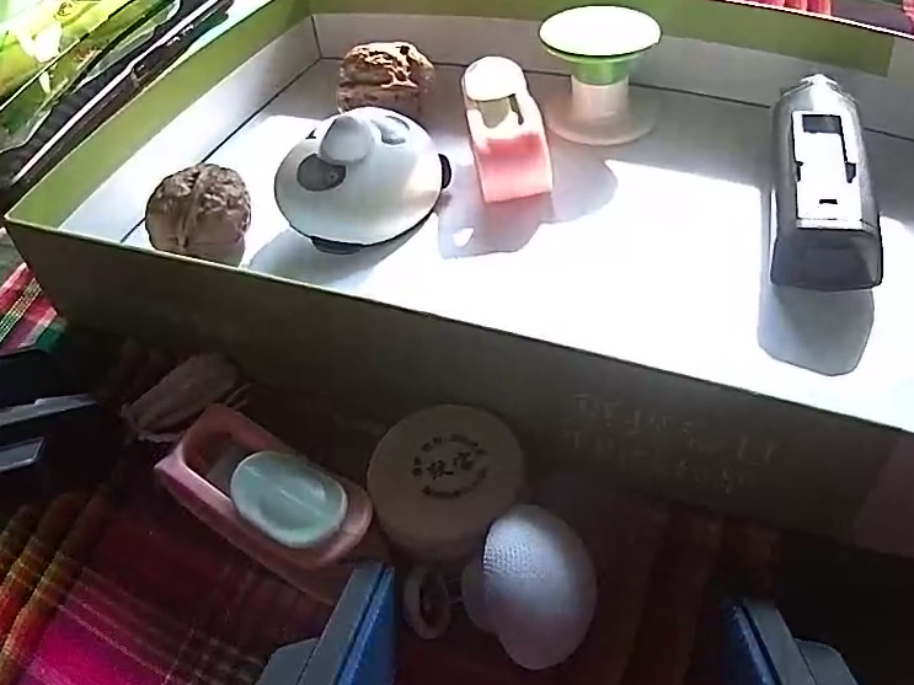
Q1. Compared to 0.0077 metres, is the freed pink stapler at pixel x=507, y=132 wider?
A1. Yes.

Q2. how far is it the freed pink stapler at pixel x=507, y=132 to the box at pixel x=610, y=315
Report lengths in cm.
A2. About 5.6 centimetres.

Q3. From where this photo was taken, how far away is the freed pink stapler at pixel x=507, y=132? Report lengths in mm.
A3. About 183 millimetres.

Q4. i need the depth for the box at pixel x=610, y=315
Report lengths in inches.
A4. About 6.6 inches.

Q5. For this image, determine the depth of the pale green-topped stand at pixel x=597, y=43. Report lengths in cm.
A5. About 19.2 centimetres.

